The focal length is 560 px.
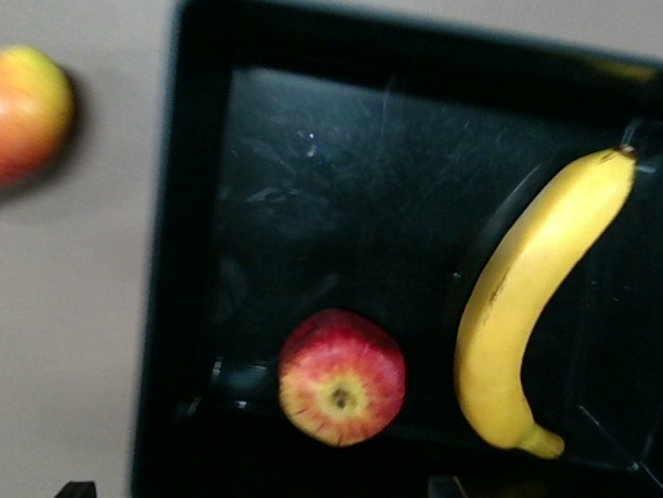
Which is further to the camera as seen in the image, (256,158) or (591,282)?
(591,282)

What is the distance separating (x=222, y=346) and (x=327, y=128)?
0.484 feet

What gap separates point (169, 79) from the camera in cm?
22.1

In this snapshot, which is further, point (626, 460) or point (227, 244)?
point (626, 460)

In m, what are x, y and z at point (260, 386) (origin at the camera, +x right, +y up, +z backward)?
(-0.046, -0.089, -0.356)

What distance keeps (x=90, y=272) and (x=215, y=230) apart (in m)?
0.084

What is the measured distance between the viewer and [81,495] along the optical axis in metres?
0.132

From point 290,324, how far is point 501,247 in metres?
0.133

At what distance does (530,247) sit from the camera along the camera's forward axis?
30.5 cm

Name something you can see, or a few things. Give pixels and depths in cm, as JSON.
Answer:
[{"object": "apple", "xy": [338, 378], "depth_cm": 28.9}, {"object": "banana", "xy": [527, 301], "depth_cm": 31.0}]

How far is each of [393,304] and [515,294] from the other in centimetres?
7.3

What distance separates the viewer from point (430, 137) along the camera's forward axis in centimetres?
32.4

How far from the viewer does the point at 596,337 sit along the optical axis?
35.3 centimetres

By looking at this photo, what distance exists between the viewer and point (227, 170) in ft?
1.065

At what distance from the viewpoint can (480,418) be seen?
0.330 meters

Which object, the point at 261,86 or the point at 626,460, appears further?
the point at 626,460

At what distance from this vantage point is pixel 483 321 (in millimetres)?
314

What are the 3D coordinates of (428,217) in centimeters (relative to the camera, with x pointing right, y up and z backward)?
(5.6, 1.8, -33.4)
